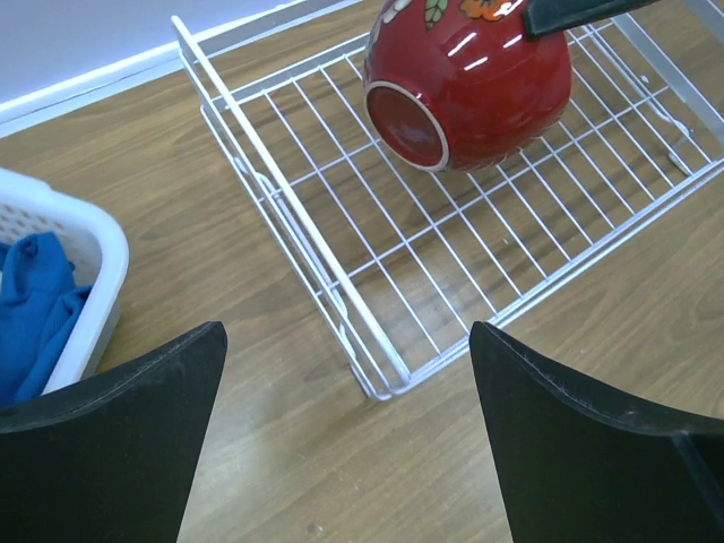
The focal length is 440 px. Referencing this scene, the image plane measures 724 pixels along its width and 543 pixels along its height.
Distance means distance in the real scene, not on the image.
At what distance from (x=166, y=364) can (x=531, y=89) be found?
19.6cm

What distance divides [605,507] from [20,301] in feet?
0.983

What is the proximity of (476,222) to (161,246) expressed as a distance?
0.889ft

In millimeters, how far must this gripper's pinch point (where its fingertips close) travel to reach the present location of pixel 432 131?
126

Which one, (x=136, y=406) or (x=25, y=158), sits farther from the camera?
(x=25, y=158)

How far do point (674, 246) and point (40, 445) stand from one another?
1.619 ft

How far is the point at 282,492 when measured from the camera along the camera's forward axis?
316 mm

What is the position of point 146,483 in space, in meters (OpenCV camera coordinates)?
(-0.048, 0.046, 0.097)

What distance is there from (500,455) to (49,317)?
0.834ft

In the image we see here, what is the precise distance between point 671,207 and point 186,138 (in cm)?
45.3

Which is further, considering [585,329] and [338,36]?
[338,36]

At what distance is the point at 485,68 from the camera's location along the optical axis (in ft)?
0.656

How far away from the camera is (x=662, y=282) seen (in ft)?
1.321

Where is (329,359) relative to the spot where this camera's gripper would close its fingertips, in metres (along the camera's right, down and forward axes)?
(-0.021, 0.046, 0.199)

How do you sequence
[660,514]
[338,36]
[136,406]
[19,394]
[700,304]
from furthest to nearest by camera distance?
[338,36] > [700,304] > [19,394] > [136,406] > [660,514]

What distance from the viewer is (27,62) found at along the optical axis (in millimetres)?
369

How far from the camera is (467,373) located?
357 mm

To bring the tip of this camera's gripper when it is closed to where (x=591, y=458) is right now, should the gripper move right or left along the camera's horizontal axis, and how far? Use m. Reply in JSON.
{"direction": "right", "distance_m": 0.044}

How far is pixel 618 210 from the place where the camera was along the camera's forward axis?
42.1 cm

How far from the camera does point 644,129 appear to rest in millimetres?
455

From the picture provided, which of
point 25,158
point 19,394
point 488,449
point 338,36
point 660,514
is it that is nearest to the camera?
point 660,514

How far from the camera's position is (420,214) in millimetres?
395

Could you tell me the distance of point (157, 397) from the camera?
0.102m

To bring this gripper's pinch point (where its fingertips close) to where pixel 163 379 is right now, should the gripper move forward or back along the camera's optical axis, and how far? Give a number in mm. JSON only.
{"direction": "back", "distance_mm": 44}

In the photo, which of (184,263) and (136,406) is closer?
(136,406)

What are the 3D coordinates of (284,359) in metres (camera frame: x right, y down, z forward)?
(-0.062, 0.064, 0.344)

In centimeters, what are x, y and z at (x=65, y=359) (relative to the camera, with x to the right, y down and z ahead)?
(-15.5, 4.3, 22.7)
